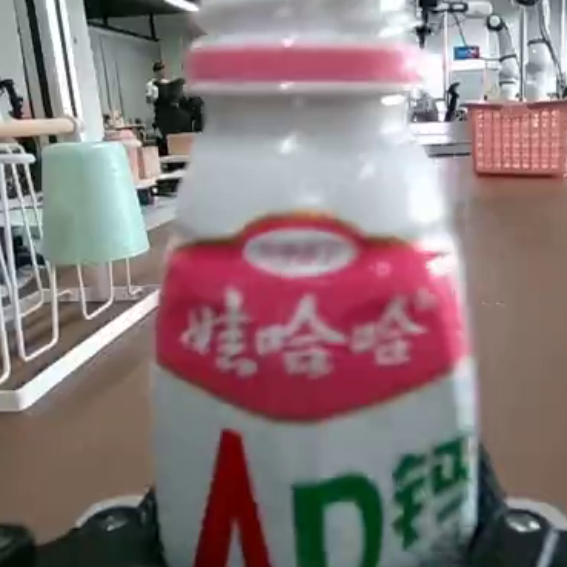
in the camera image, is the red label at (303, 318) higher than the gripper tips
Yes.

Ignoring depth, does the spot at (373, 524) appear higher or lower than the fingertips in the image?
The spot at (373, 524) is lower in the image.

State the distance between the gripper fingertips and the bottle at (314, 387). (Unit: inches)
That's about 3.3 inches.

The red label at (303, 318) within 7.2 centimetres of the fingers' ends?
No

